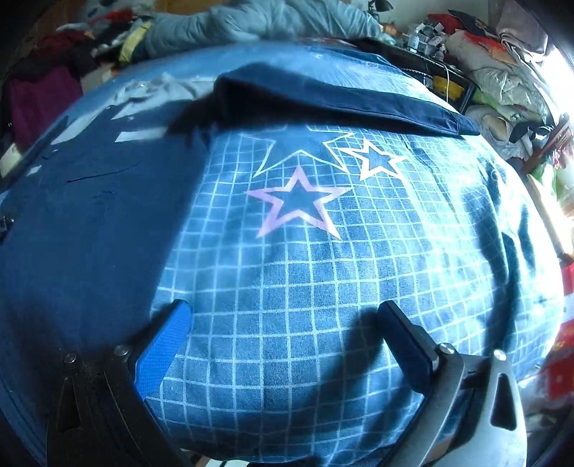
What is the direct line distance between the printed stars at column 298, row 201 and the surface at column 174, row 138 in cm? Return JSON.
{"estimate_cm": 16.5}
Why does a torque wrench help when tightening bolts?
It lets you tighten a bolt to a set torque, so it ends up neither too loose nor too tight.
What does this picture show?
It shows a two-fingered gripper above a blue sheet with a grid and star pattern, with a dark blue garment lying on it and cluttered piles of fabric around.
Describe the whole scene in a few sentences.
A gripper with two blue-padded fingers is held over what looks like a bed with a blue sheet printed with a pale grid and star outlines. A dark blue garment, seemingly trousers, is spread over the left side and across the far part of the sheet. Around the edges there are piles of clothes and fabric, with bright light coming in from the right.
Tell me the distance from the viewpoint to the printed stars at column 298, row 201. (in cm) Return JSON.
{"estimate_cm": 16.2}
